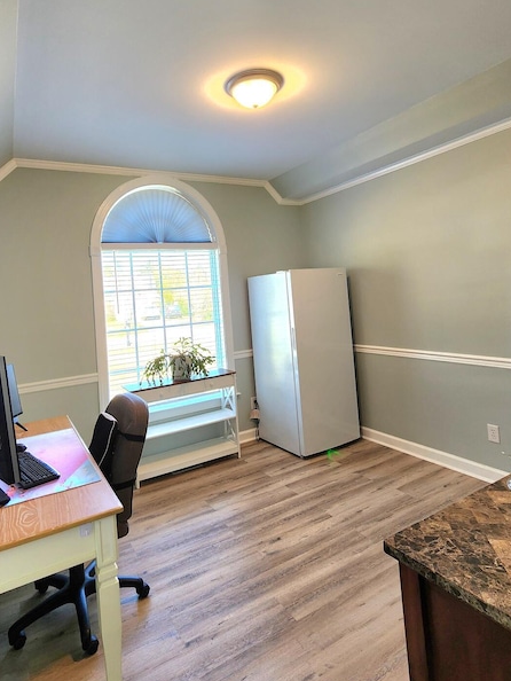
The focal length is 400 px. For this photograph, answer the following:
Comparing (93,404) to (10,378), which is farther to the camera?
(93,404)

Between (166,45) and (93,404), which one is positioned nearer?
(166,45)

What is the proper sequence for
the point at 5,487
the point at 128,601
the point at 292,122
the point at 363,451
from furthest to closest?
1. the point at 363,451
2. the point at 292,122
3. the point at 128,601
4. the point at 5,487

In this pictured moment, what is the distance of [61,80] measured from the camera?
1.84 metres

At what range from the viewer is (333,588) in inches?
85.2

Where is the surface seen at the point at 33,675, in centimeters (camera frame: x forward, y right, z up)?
(173, -89, -131)

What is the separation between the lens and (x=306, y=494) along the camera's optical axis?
3.05 meters

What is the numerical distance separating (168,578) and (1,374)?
1.52 metres

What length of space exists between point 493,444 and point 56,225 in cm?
368

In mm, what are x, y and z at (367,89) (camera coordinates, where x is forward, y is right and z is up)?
(2272, 677, 1531)

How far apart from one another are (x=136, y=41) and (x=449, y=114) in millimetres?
2011

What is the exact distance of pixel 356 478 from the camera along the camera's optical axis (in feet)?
10.7

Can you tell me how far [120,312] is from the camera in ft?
11.2

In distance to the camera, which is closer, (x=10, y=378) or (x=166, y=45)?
(x=166, y=45)

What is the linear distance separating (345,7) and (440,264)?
82.5 inches

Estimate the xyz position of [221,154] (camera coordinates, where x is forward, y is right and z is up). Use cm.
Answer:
(310, -28, 156)

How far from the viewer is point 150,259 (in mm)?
3521

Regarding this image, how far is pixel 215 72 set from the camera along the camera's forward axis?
1.91 m

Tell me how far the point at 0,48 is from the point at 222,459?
10.8ft

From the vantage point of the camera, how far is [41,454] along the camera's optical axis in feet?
6.45

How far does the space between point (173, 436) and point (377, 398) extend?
189 cm

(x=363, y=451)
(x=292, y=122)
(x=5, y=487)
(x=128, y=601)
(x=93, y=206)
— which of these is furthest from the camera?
(x=363, y=451)

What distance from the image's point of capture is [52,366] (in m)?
3.08
